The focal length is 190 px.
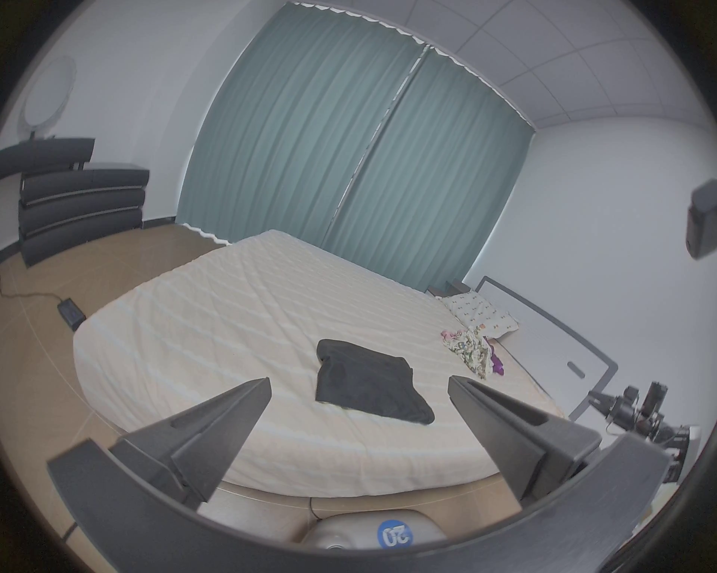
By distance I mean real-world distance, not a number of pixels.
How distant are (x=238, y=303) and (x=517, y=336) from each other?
1.797 meters

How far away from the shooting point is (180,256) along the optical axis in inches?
46.66

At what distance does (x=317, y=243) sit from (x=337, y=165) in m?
0.773

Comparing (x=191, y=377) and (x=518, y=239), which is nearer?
(x=191, y=377)

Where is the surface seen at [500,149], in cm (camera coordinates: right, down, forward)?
(158.7, -153.0, 156.5)

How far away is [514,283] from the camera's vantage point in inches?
57.07

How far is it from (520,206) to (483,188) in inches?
17.81

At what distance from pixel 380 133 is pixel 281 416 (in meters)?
2.081

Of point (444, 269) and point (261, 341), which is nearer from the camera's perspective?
point (261, 341)

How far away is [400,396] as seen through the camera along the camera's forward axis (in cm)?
46.7

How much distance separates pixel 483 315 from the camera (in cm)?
143.6

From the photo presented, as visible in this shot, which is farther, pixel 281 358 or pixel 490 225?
pixel 490 225

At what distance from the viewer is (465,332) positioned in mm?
935

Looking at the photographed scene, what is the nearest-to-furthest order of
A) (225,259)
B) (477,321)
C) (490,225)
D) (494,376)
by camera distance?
1. (225,259)
2. (494,376)
3. (477,321)
4. (490,225)

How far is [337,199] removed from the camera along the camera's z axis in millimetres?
1722

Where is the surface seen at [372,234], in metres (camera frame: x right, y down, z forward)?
(0.141, -0.520, 1.885)

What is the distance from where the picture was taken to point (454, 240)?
196.6 centimetres

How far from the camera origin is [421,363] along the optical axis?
691mm

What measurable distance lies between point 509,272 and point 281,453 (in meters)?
2.070

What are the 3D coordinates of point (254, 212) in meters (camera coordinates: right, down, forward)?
(-1.013, -0.736, 1.700)

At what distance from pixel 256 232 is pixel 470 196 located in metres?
2.268

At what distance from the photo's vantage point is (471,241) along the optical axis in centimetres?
198.2

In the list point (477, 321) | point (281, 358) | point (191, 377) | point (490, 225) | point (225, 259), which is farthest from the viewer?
point (490, 225)
